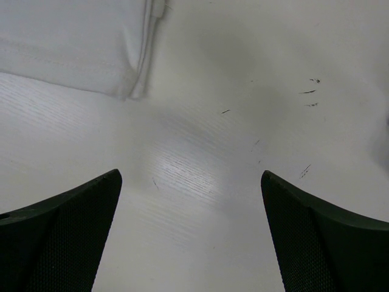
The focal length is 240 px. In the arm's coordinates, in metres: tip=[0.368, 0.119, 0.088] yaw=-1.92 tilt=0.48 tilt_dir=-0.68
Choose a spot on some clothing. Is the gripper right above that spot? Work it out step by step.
Clothing: at (79, 42)
Going straight down, the gripper lands at: (180, 132)
Offset right in the picture ≈ -0.071 m
Offset up in the picture ≈ 0.076 m
Picture right, in the arm's axes = (cos(yaw), sin(yaw)) = (cos(-1.92), sin(-1.92)) = (-0.342, -0.940)
Picture up, in the arm's axes = (-sin(yaw), cos(yaw)) = (0.940, -0.342)
Move = offset right · picture right + offset up · picture up = -0.071 · (-0.342, -0.940) + 0.076 · (0.940, -0.342) = (0.096, 0.041) m
New position = tip + move = (0.368, 0.119) + (0.096, 0.041) = (0.464, 0.160) m
Distance to move = √(0.096² + 0.041²) = 0.104 m
Lined up (within 0.02 m)? 0.104 ≥ 0.02, so no
